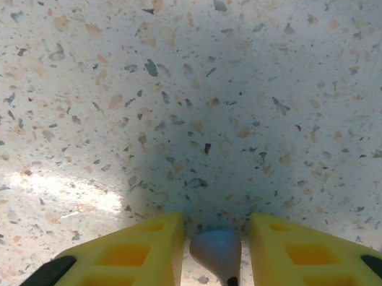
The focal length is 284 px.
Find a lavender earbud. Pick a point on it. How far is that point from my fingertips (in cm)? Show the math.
Where the fingertips would meet: pixel (215, 227), depth ≈ 9.3 cm
Lavender earbud: pixel (218, 253), depth ≈ 8.6 cm
Ahead = object depth - fingertip depth = 8.6 - 9.3 = -0.7 cm
Right of the fingertips ≈ 0.1 cm
Down from the fingertips ≈ 0.5 cm
Straight-line distance = √(ahead² + right² + down²) = √((-0.7)² + 0.1² + 0.5²) = 0.9 cm
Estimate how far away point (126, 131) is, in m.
0.086
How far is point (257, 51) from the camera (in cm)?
8.3
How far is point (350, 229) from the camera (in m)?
0.097
